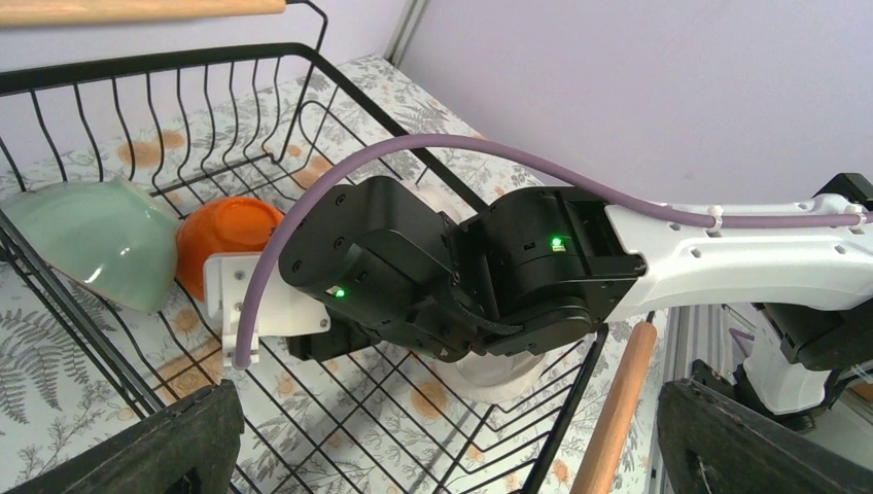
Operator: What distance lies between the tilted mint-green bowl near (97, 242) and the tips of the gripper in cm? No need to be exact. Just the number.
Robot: 30
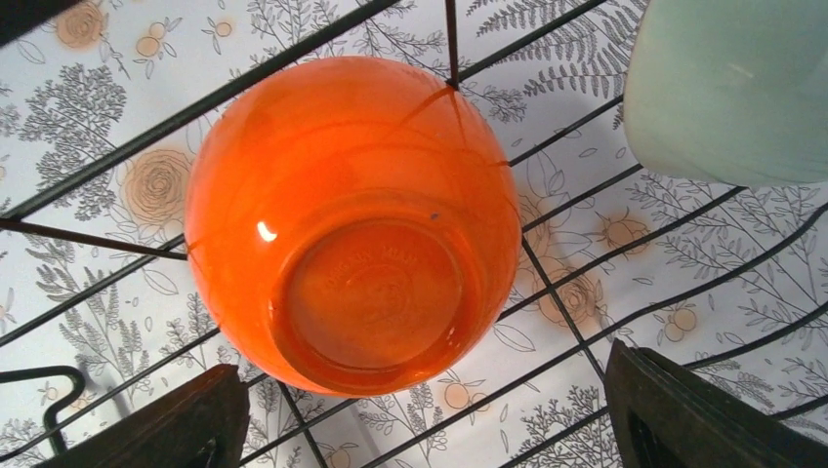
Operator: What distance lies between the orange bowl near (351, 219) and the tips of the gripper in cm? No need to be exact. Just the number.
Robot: 4
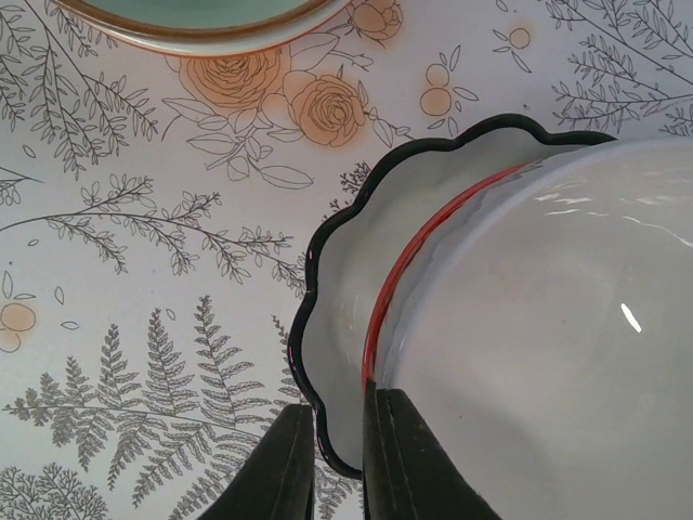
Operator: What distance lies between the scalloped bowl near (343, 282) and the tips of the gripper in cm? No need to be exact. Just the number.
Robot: 7
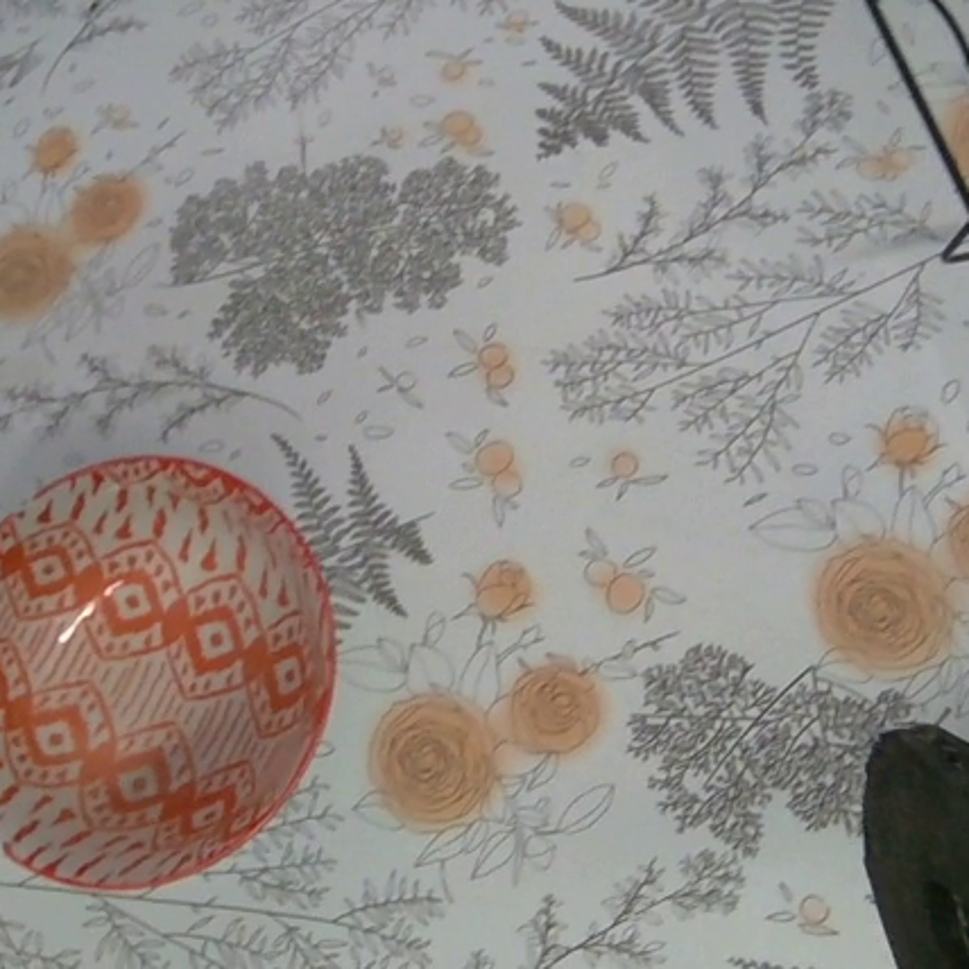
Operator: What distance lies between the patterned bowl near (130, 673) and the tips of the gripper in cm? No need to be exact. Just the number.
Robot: 24
